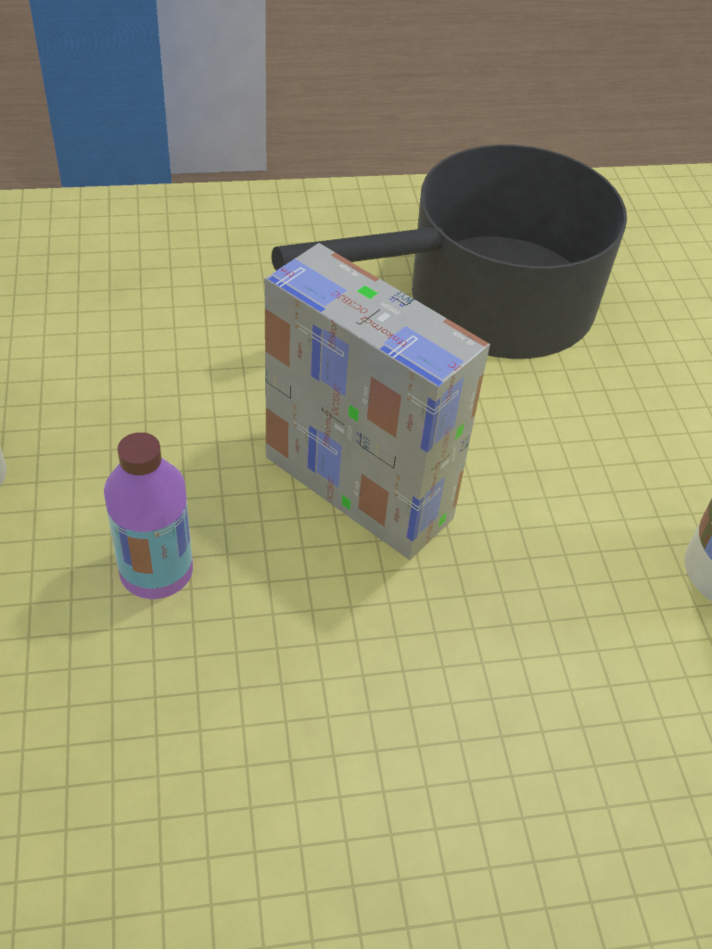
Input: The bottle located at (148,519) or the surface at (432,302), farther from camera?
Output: The surface at (432,302)
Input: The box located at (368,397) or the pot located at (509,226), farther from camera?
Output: The pot
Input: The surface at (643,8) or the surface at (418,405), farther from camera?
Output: The surface at (643,8)
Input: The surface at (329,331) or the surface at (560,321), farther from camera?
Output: The surface at (560,321)
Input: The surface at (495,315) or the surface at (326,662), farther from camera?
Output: The surface at (495,315)
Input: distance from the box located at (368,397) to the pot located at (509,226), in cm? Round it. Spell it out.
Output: Forty-six centimetres
